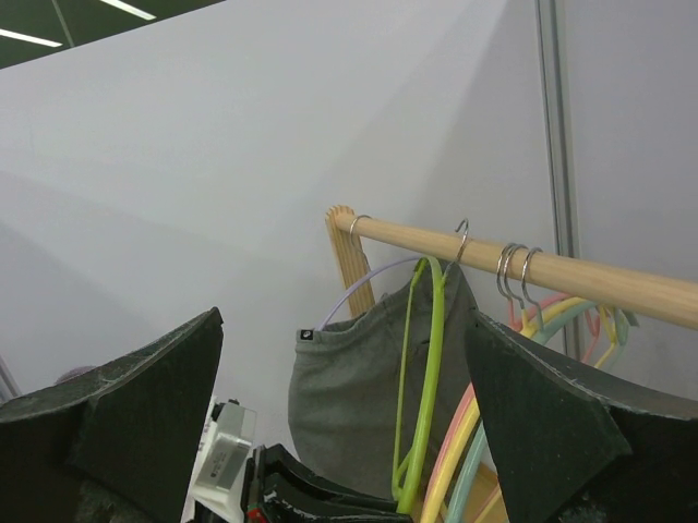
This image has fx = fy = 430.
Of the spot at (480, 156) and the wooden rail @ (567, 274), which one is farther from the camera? spot at (480, 156)
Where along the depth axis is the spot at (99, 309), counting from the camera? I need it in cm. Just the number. 87.0
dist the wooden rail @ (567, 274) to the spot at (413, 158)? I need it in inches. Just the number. 18.3
